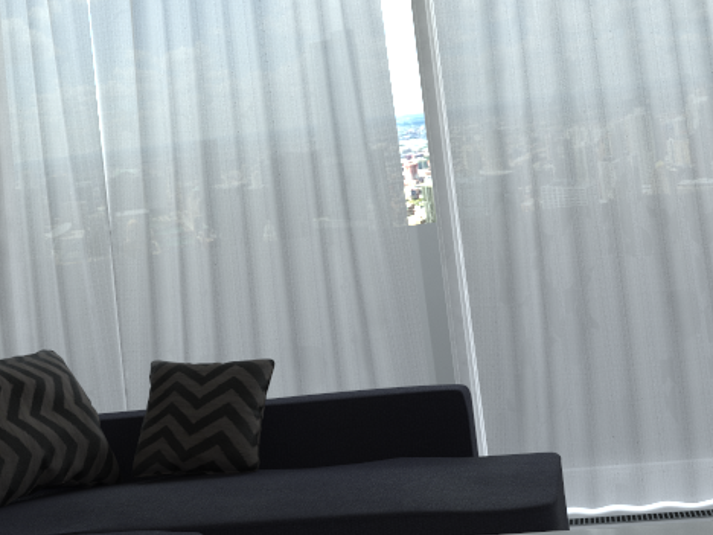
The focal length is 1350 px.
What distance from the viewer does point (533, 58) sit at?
4.67 metres

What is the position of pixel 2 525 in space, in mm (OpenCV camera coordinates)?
(-937, 679, 3584)

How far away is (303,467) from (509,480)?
0.83 meters

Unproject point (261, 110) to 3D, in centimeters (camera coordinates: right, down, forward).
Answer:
(-35, -57, 488)

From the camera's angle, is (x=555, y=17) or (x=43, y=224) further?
(x=43, y=224)

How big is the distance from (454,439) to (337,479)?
0.55m

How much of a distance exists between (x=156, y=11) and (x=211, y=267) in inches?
38.9

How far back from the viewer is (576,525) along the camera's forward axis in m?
4.44

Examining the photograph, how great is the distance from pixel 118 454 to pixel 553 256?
161 centimetres

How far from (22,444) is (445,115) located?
1.91m

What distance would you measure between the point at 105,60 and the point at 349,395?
167cm

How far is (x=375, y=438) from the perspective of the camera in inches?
163

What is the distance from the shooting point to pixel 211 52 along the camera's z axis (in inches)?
192

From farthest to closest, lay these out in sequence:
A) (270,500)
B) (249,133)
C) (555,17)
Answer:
(249,133)
(555,17)
(270,500)

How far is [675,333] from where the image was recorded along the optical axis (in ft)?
14.9

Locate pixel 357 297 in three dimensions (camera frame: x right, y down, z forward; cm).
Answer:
(0, 11, 478)

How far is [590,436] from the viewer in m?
4.61

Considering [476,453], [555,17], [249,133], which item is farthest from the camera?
[249,133]

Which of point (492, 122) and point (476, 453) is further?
point (492, 122)

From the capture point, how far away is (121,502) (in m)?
3.63

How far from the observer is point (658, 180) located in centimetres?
455

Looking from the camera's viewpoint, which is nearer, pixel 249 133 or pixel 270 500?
pixel 270 500

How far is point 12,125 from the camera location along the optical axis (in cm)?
507
